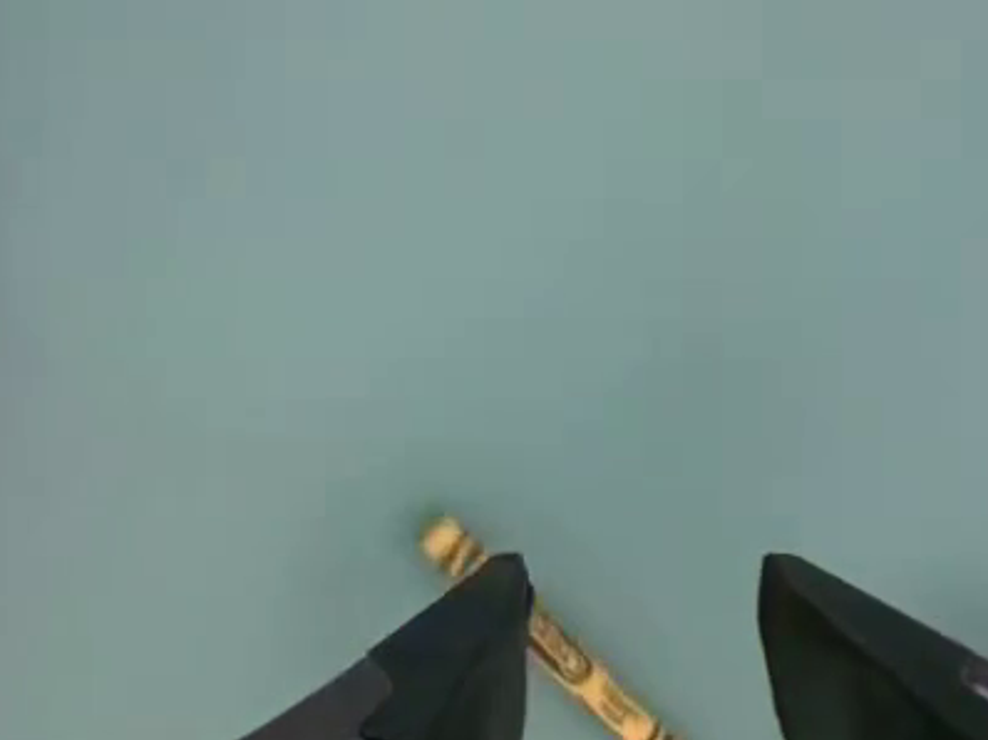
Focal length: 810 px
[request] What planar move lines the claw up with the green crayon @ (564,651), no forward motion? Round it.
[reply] Left: 1 cm, then down: 5 cm
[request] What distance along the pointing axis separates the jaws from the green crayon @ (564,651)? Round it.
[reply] 7 cm
